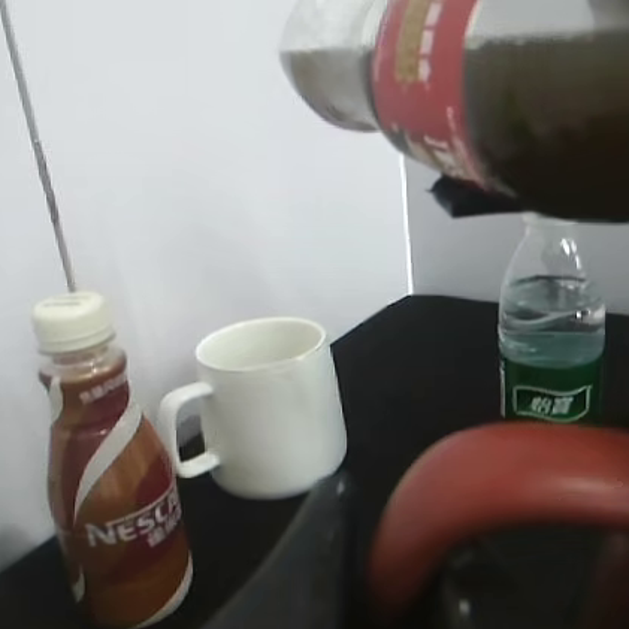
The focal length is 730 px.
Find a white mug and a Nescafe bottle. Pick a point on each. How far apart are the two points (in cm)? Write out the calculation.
White mug: at (268, 392), depth ≈ 42.6 cm
Nescafe bottle: at (112, 486), depth ≈ 33.1 cm
Gap across the image ≈ 6.7 cm
Depth gap = 42.6 − 33.1 = 9.5 cm
Total distance = √(gap across the image² + depth gap²) = √(6.7² + 9.5²) = 11.6 cm
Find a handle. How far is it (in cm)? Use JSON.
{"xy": [188, 469], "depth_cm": 43.7}
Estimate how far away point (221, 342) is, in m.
0.47
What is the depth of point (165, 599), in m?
0.36
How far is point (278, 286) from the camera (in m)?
0.59
